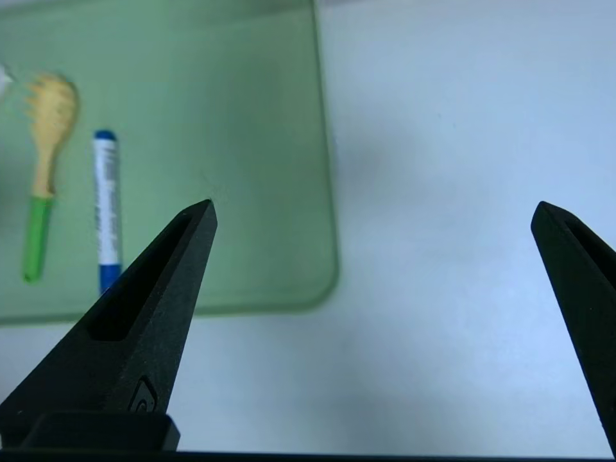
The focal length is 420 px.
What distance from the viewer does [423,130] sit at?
0.30 meters

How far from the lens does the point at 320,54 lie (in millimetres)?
321

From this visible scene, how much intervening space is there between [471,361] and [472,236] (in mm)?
93

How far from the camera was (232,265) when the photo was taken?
0.34 m

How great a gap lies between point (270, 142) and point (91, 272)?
198 millimetres

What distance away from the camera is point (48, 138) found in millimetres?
375

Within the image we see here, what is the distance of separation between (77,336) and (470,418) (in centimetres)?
30.4

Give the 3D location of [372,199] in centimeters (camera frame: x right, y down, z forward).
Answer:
(5.0, -2.4, 31.5)

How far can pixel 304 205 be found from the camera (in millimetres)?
328

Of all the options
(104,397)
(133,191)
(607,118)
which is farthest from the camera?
(133,191)

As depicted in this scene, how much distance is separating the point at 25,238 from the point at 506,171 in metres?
0.41

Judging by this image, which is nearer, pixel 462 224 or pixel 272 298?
pixel 462 224

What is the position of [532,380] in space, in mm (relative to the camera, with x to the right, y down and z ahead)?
(163, 109, 290)

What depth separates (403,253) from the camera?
1.020ft

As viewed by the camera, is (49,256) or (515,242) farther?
(49,256)

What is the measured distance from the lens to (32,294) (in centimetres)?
39.6

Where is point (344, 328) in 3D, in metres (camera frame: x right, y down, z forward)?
(0.029, 0.076, 0.325)

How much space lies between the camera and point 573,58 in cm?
27.6

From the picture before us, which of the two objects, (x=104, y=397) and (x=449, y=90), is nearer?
(x=104, y=397)

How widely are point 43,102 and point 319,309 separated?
0.30 meters

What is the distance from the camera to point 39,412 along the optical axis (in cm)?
6.2

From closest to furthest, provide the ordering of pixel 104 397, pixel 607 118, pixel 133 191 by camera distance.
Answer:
pixel 104 397 → pixel 607 118 → pixel 133 191

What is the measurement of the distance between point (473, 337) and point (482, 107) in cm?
16.9
